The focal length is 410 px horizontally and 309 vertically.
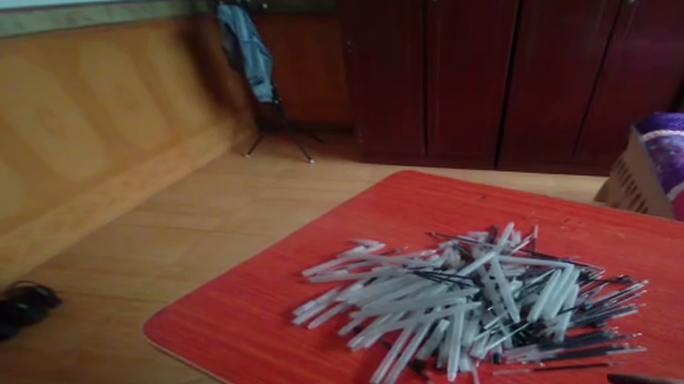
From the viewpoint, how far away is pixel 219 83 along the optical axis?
2.51 metres

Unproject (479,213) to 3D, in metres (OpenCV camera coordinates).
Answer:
(0.211, 0.043, 0.611)

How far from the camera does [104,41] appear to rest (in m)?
2.03

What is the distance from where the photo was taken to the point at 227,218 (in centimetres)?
205.1

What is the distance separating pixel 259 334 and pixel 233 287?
0.352 ft

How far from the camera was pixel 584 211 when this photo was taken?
1.886 feet

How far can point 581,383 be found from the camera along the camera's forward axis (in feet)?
1.00

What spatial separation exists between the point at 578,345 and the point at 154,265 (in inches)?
70.06

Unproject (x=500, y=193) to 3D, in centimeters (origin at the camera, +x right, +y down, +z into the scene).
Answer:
(26.6, 0.0, 66.7)

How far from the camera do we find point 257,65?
215.3cm

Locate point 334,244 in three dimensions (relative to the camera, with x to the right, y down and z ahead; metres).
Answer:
(-0.009, 0.097, 0.583)

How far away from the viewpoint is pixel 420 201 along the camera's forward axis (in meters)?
0.68

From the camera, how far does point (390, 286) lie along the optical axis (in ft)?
1.50

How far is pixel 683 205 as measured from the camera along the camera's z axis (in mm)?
950

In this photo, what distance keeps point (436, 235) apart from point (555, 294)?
203 mm
